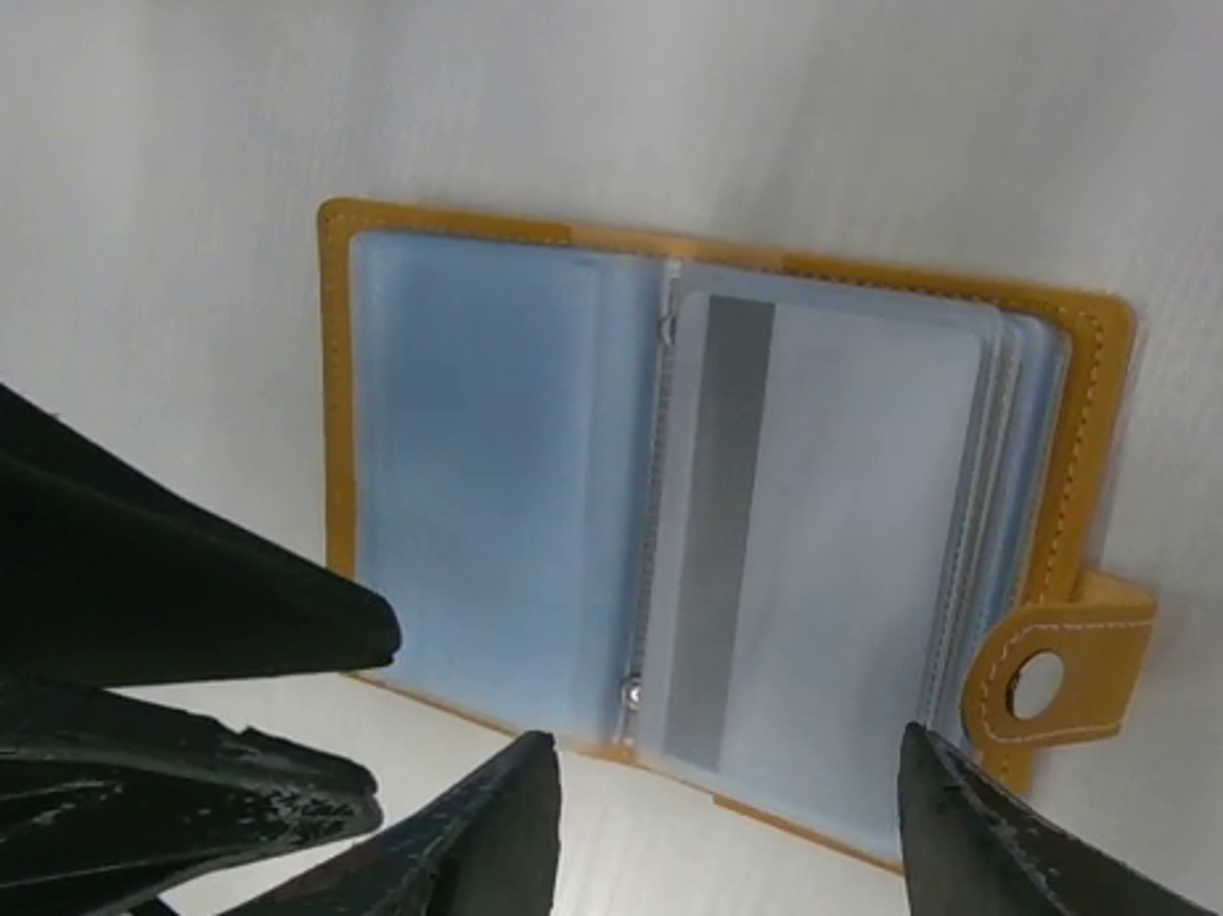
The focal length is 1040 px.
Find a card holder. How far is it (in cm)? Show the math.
Location: (713, 512)
Endpoints: (688, 781), (759, 248)
Size in pixels = √((759 − 688)² + (781 − 248)²) = 538 px
Actual size ≈ 9.9 cm
Depth = focal length × actual size / size in pixels = 1040 × 9.9 / 538 = 19.1 cm
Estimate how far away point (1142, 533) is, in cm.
16.1
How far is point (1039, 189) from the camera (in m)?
0.16
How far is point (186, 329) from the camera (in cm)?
25.8
